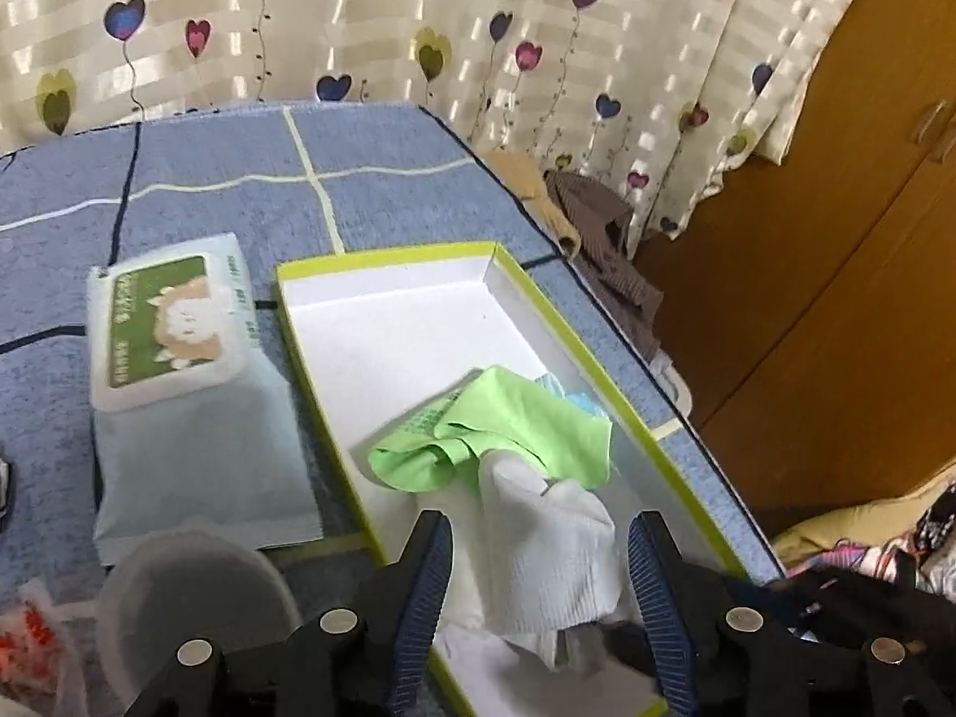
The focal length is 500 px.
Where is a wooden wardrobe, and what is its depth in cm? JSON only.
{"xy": [803, 356], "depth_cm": 87.5}
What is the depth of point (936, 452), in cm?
68.4
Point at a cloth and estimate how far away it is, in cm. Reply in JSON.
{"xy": [496, 411], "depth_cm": 24.6}
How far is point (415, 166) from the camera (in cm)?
41.8
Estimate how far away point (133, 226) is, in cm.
25.8
